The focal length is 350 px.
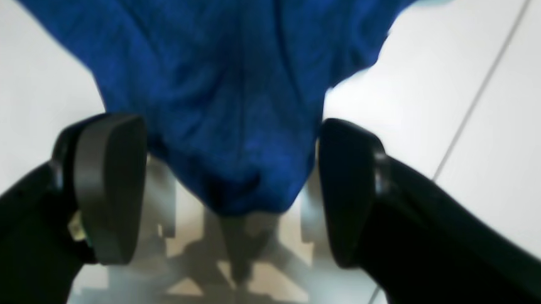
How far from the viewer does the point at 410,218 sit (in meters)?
0.07

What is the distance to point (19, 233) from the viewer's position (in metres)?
0.06

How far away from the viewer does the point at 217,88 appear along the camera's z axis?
138 mm

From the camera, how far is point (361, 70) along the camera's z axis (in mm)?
142

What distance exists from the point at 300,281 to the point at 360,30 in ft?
0.37

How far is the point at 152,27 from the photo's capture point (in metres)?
0.14

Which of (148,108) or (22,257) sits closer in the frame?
(22,257)

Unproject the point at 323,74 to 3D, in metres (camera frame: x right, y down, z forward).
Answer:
(0.018, -0.027, 0.124)

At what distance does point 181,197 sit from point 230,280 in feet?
0.16

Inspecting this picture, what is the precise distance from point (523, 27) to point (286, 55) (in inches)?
3.73

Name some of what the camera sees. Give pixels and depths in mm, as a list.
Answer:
- t-shirt (227, 58): 138 mm

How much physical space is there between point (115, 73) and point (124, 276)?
4.04 inches

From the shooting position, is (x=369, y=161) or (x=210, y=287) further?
(x=210, y=287)

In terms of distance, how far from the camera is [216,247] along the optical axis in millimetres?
165

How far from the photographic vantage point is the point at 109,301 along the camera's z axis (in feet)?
0.56

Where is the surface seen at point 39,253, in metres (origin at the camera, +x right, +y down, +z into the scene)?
(-0.049, 0.022, 0.067)

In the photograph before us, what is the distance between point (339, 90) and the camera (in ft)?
0.50

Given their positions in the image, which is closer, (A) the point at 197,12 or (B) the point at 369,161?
(B) the point at 369,161
